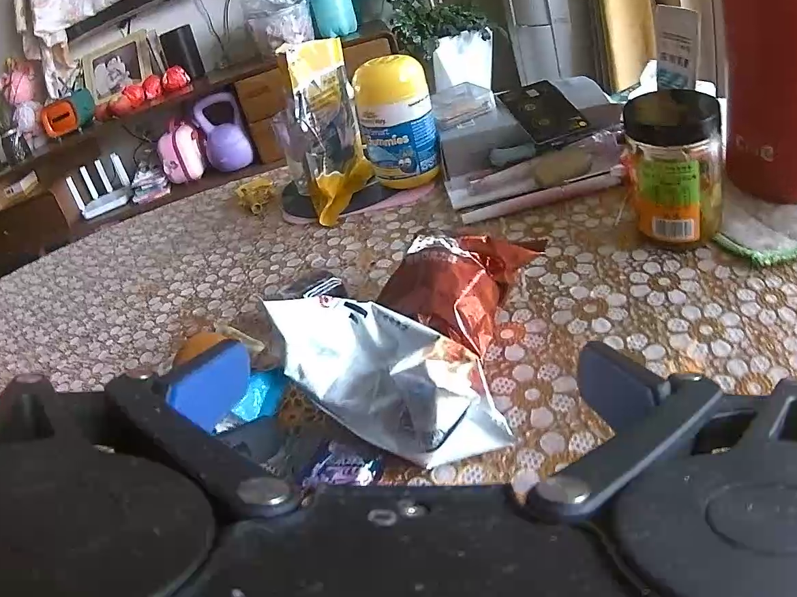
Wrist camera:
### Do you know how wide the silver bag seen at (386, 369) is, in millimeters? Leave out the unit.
55

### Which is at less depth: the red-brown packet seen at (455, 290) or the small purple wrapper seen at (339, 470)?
small purple wrapper

